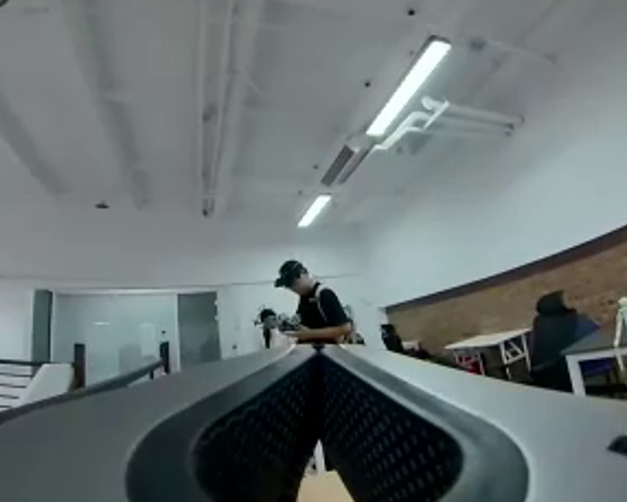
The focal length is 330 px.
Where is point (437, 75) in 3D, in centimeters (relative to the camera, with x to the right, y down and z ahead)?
(114.1, -156.0, 259.4)

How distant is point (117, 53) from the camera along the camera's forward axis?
2.241 meters

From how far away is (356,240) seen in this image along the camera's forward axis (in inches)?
247.33

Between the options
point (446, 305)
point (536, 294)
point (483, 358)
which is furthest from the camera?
point (446, 305)

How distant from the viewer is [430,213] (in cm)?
431.5

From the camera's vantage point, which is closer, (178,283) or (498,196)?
(498,196)

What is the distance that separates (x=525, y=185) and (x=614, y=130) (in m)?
1.023

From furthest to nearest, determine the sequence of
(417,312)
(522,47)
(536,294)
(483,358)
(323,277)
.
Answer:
(323,277)
(417,312)
(483,358)
(536,294)
(522,47)

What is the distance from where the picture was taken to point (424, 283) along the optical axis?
4629mm

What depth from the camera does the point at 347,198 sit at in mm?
5093

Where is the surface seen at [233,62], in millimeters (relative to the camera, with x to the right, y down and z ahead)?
(-678, -1541, 2391)

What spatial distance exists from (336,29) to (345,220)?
13.305 feet

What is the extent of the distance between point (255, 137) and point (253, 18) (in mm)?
1700

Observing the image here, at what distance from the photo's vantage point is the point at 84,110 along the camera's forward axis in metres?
2.808

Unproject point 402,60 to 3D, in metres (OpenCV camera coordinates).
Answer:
(0.765, -1.598, 2.429)

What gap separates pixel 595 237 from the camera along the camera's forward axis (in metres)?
2.322

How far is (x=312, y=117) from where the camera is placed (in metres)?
3.349

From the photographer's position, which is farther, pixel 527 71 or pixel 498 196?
pixel 498 196

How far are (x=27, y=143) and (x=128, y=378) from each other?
10.461 ft

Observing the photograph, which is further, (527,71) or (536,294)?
(536,294)

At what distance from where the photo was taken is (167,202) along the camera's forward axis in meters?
5.184

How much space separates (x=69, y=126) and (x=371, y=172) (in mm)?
3736

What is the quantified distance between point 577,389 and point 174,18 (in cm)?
376.6
